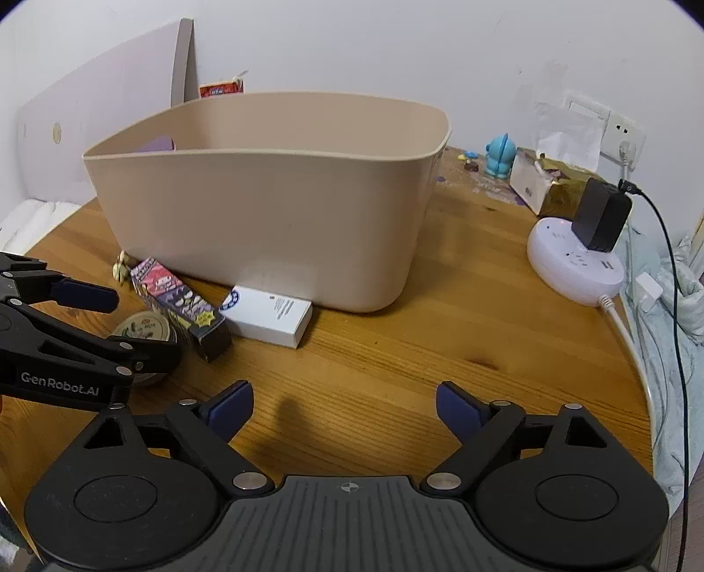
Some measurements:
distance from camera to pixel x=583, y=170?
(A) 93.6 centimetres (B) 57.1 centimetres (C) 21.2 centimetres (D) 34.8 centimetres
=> D
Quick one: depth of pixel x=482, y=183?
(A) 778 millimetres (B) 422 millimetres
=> B
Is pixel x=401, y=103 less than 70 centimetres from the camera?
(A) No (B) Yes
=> B
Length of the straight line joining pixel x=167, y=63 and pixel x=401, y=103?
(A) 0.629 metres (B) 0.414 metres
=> A
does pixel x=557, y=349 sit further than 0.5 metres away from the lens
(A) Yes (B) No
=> B
